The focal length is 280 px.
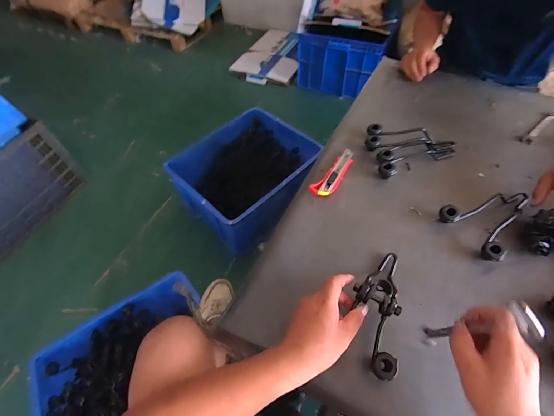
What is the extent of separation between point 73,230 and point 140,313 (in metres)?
0.895

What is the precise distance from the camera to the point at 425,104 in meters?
0.769

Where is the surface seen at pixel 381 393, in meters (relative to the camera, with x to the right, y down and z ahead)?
(0.145, 0.258, 0.390)

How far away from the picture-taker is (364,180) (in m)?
0.603

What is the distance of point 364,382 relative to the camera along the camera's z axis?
15.66 inches

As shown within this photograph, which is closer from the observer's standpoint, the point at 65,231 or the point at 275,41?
the point at 65,231

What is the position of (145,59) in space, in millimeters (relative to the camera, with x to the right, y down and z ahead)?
(-1036, -1169, 2211)

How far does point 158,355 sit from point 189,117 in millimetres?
1965

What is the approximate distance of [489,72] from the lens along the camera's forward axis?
2.932 feet

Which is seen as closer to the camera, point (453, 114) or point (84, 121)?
point (453, 114)

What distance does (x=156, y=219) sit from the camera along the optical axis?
138.3cm

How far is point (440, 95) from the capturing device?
2.582 ft

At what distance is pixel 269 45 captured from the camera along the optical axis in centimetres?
229.3

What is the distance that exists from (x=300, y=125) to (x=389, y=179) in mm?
1565

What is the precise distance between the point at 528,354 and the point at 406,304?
6.63 inches

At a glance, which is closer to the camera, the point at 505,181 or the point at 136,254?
the point at 505,181

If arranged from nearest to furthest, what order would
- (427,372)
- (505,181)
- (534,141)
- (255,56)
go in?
(427,372), (505,181), (534,141), (255,56)

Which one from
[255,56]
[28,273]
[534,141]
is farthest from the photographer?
[255,56]

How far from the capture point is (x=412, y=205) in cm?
57.1

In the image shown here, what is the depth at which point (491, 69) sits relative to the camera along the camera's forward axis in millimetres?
884

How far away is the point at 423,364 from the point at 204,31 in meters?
2.809

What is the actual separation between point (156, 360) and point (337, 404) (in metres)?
0.253

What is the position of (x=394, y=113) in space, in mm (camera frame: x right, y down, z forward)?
(312, -249, 742)
